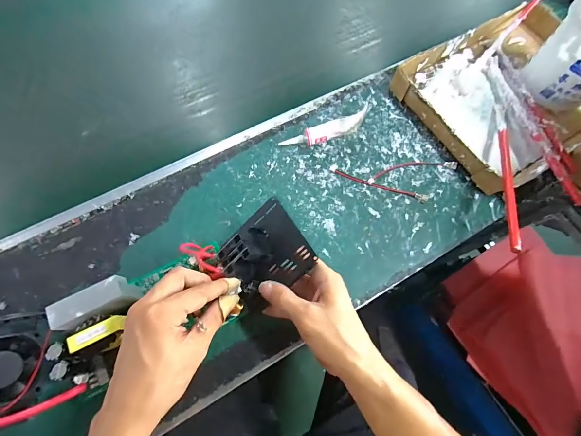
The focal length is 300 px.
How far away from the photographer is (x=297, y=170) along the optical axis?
1.353 ft

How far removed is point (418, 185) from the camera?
41.3cm

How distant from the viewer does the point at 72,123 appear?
1.344 metres

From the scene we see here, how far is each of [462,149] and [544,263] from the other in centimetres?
65.5

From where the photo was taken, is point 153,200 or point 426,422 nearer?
point 426,422

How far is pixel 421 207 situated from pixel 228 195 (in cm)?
25.8

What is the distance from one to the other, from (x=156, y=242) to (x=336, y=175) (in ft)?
0.818

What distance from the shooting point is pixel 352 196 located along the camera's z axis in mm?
402

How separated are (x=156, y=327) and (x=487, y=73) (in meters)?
0.587

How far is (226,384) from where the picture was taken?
1.068 feet

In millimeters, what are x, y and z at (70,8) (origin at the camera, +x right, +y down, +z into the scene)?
(-700, -669, 952)

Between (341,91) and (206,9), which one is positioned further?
(206,9)

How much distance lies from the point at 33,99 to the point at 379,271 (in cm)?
152.2

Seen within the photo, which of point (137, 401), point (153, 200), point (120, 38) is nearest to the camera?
point (137, 401)

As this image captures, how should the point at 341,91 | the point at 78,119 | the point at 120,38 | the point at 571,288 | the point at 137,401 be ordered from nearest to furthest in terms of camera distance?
the point at 137,401
the point at 341,91
the point at 571,288
the point at 120,38
the point at 78,119

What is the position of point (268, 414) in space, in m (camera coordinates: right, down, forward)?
(-0.032, 0.283, 0.432)

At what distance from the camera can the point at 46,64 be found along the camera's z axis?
3.616 ft

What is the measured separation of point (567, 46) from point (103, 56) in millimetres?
1373

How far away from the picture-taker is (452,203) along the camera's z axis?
1.329ft

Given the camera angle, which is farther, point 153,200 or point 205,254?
point 153,200

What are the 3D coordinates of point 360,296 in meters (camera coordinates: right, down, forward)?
(0.085, 0.094, 0.358)

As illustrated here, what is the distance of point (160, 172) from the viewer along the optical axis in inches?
16.23

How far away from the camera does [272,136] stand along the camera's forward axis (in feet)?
1.415
